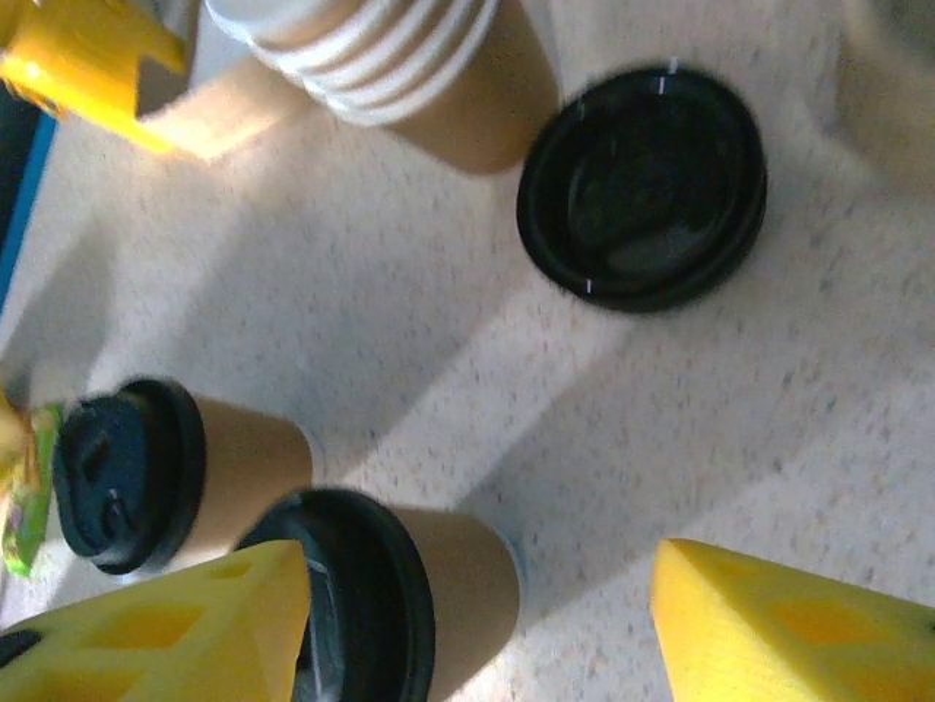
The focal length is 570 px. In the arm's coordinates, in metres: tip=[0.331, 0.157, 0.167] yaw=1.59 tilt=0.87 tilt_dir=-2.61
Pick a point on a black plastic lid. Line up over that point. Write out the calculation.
Black plastic lid: at (368, 650)
Going straight down, the gripper lands at: (673, 537)
Gap right in the picture ≈ -0.062 m
Gap up in the picture ≈ -0.027 m
Picture right, in the arm's axes = (cos(yaw), sin(yaw)) = (cos(1.59), sin(1.59)) = (-0.019, 1.000)
Picture up, in the arm's axes = (-sin(yaw), cos(yaw)) = (-1.000, -0.019)
Move = gap right × picture right + gap up × picture up = -0.062 × (-0.019, 1.000) + (-0.027) × (-1.000, -0.019) = (0.028, -0.061) m
New position = tip + move = (0.331, 0.157) + (0.028, -0.061) = (0.359, 0.096) m
Length of the move = √(0.028² + (-0.061)²) = 0.067 m
Lined up to begin with (within 0.02 m)? 0.067 ≥ 0.02, so no
